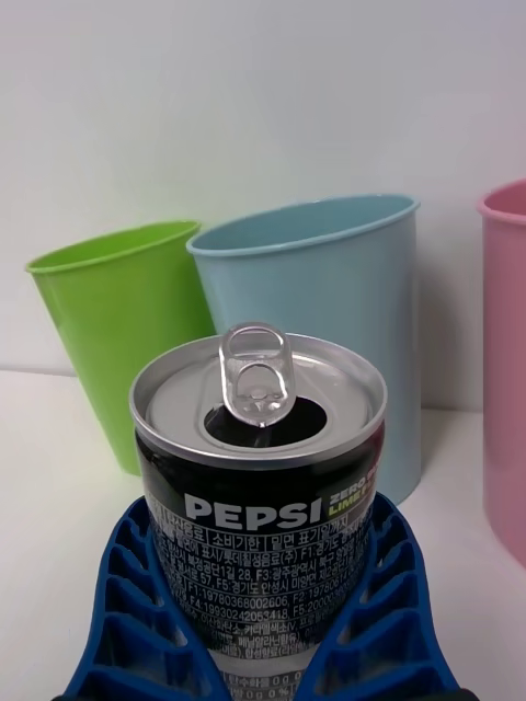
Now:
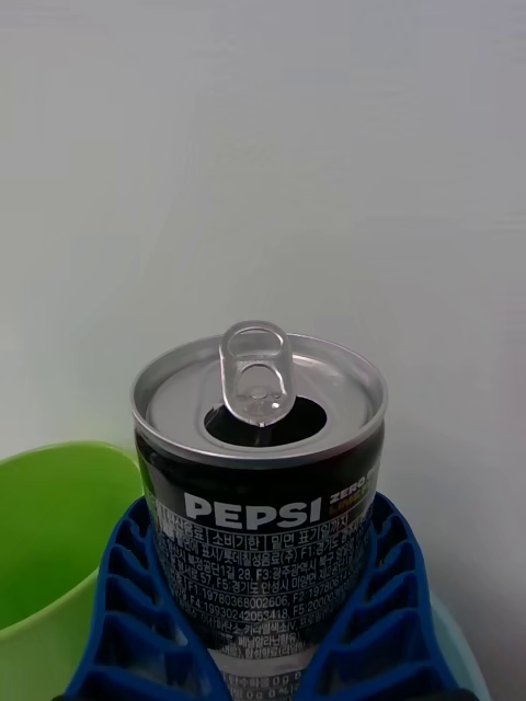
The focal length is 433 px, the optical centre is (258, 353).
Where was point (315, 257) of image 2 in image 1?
[294, 7]
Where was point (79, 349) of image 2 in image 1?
[129, 155]
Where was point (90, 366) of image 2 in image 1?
[138, 167]
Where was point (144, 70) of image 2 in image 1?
out of view
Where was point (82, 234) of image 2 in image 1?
[133, 48]
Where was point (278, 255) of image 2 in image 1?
[272, 14]
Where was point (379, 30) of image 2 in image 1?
out of view
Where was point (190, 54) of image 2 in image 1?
out of view
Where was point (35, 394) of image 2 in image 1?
[88, 220]
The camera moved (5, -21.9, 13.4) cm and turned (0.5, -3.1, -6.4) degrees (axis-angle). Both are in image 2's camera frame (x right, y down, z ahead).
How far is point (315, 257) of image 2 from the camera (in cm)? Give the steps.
In image 1: (294, 7)
Lens distortion: too large to triangulate
Estimated depth ≈ 20.0 cm
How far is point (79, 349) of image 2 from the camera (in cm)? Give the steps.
In image 1: (129, 155)
Lens distortion: small
With the camera's turn undone = (129, 155) rotated by (-0.5, 3.1, 6.4) degrees = (177, 150)
Disparity in y = 150 - 349 = -199 px
Pixels from centre = 150 - 353 = -203 px
Depth = (focal length × move down - pixels from centre × move ahead) / disparity = (433 × (-21.9) - (-203) × 13.4) / (-199) = (-9482.7 - (-2720.2)) / (-199) = -6762.5 / (-199) = 34.0 cm
